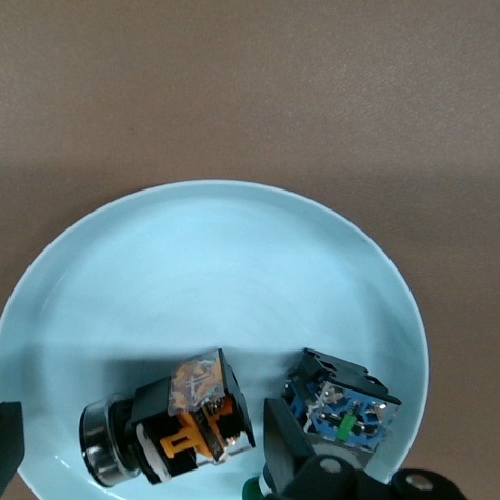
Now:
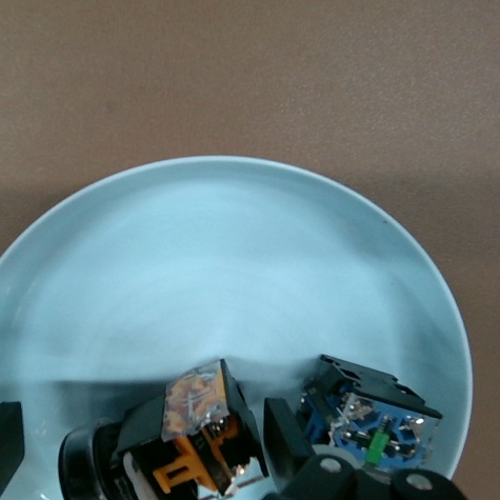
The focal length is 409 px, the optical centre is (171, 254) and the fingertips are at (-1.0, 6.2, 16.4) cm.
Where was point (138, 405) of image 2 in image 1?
[147, 385]
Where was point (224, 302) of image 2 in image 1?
[224, 300]
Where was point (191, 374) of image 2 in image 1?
[192, 360]
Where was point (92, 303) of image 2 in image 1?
[111, 294]
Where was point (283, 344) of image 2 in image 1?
[273, 337]
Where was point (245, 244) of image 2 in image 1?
[243, 251]
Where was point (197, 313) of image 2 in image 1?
[200, 307]
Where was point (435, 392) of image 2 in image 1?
[398, 381]
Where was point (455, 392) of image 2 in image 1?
[414, 382]
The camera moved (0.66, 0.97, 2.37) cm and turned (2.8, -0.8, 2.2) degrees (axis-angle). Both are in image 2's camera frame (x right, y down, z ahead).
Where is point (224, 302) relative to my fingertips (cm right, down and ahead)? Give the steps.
Same point in image 1: (224, 300)
Lens distortion: small
With the camera's turn undone = (224, 300) rotated by (-2.8, 0.8, -2.2) degrees = (232, 318)
Parallax in y = 318 - 302 = 16 px
Pixels from centre = 318 - 254 = 64 px
Depth = (focal length · move down - pixels from centre · move ahead) / parallax = (409 · 0.97 - 64 · 2.37) / 16 = (396.73 - 151.68) / 16 = 245.05 / 16 = 15.3 cm
Right of the camera = (x - centre x) · depth / focal length = (224 - 171) · 15.3 / 409 = 2.0 cm
Down from the camera = (y - centre y) · depth / focal length = (302 - 254) · 15.3 / 409 = 1.8 cm
Offset = (right, down, depth) - fingertips = (2.0, 1.8, 15.3) - (-1.0, 6.2, 16.4) = (3.0, -4.4, -1.1) cm
Between the fingers? no
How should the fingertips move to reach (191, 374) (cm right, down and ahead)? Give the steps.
Same point in image 1: (192, 360)
Lens distortion: small
With the camera's turn undone = (192, 360) rotated by (-2.8, 0.8, -2.2) degrees = (203, 381)
Parallax in x = 203 - 191 = 12 px
Pixels from centre = 203 - 171 = 32 px
Depth = (focal length · move right - pixels from centre · move ahead) / parallax = (409 · 0.66 - 32 · 2.37) / 12 = (269.94 - 75.84) / 12 = 194.1 / 12 = 16.2 cm
Right of the camera = (x - centre x) · depth / focal length = (191 - 171) · 16.2 / 409 = 0.8 cm
Down from the camera = (y - centre y) · depth / focal length = (374 - 254) · 16.2 / 409 = 4.8 cm
Offset = (right, down, depth) - fingertips = (0.8, 4.8, 16.2) - (-1.0, 6.2, 16.4) = (1.8, -1.4, -0.2) cm
Between the fingers? maybe
